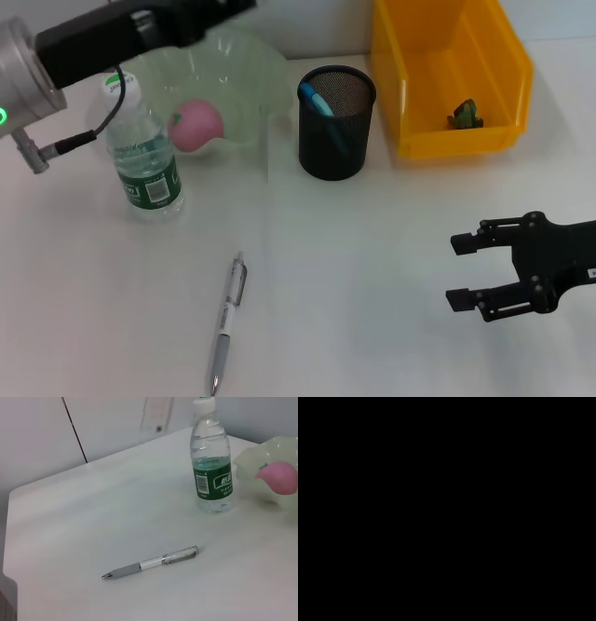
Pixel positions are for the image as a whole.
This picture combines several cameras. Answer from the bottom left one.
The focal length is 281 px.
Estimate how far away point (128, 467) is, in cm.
73.2
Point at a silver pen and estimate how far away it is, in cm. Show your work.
Position in the image: (151, 562)
Opposite edges: (101, 578), (198, 550)
Size in pixels = √((198 - 101)² + (578 - 550)²) = 101 px
True size ≈ 13.9 cm
Depth = focal length × true size / size in pixels = 281 × 13.9 / 101 = 38.7 cm
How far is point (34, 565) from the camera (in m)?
0.455
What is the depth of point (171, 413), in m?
0.881
